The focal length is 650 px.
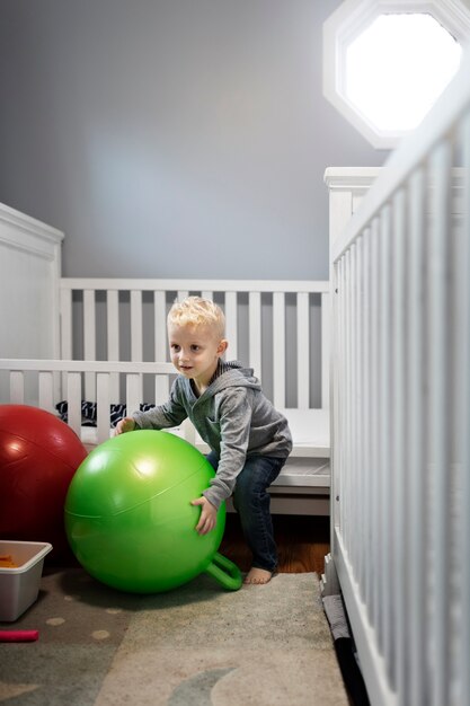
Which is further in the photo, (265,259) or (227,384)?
(265,259)

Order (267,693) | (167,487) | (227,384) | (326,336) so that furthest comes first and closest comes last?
(326,336)
(227,384)
(167,487)
(267,693)

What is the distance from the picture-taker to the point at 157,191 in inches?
89.4

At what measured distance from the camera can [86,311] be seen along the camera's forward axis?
88.4 inches

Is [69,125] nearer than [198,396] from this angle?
No

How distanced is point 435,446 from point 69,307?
1.93 meters

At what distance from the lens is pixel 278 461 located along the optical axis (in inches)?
60.4

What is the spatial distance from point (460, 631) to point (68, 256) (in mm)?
2080

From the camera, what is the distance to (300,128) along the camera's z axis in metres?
2.23

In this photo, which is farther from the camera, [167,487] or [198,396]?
[198,396]

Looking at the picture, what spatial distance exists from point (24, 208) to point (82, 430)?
0.90m

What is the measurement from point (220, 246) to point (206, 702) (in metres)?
1.60

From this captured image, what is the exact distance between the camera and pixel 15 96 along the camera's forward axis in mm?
2266

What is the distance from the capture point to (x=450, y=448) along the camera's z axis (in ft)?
1.48

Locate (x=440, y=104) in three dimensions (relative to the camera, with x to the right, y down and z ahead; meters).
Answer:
(0.14, -0.17, 0.45)

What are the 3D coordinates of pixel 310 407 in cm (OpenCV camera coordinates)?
(27, 19, 230)

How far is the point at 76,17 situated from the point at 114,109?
0.34m

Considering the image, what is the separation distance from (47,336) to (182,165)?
2.47 ft

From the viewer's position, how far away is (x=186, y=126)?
2254 mm

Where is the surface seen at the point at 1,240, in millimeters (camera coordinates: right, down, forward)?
(-647, -311, 1791)

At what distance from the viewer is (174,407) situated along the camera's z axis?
155 centimetres

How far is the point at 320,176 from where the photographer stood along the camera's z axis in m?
2.23

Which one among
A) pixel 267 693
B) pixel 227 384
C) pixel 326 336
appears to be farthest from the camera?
pixel 326 336
